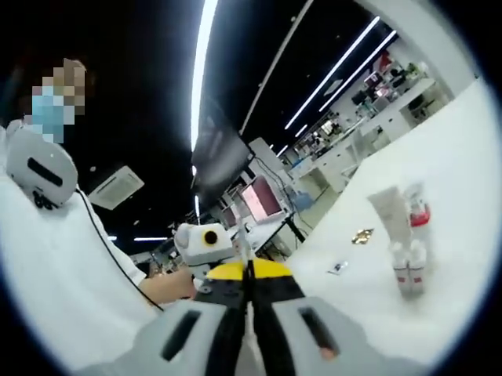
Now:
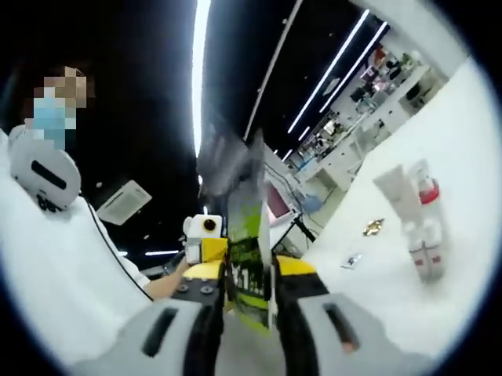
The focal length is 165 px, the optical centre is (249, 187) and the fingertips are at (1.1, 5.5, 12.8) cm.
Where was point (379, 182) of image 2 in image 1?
[371, 200]
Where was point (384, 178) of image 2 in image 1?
[377, 197]
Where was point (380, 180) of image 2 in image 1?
[373, 198]
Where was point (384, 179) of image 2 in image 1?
[377, 197]
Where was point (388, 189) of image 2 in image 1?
[380, 207]
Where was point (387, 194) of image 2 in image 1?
[379, 211]
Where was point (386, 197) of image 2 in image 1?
[377, 213]
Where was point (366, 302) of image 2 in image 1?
[348, 309]
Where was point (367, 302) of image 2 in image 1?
[349, 310]
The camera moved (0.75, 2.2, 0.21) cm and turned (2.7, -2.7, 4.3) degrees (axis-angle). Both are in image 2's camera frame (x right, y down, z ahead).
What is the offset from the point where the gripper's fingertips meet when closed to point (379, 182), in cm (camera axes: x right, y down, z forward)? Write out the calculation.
Match in image 1: (371, 200)
Lens distortion: too large to triangulate
Estimated depth: about 19.0 cm
Right of the camera: about 19.4 cm
Down from the camera: about -0.6 cm
From the fingertips = (right, down, depth) - fingertips = (19.4, -0.6, 19.0) - (1.1, 5.5, 12.8) = (18.3, -6.1, 6.2) cm
Between the fingers? no
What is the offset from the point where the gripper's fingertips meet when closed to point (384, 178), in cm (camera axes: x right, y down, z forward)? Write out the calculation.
Match in image 1: (377, 197)
Lens distortion: too large to triangulate
Estimated depth: about 17.9 cm
Right of the camera: about 19.6 cm
Down from the camera: about -1.2 cm
From the fingertips = (right, down, depth) - fingertips = (19.6, -1.2, 17.9) - (1.1, 5.5, 12.8) = (18.5, -6.7, 5.1) cm
Between the fingers? no
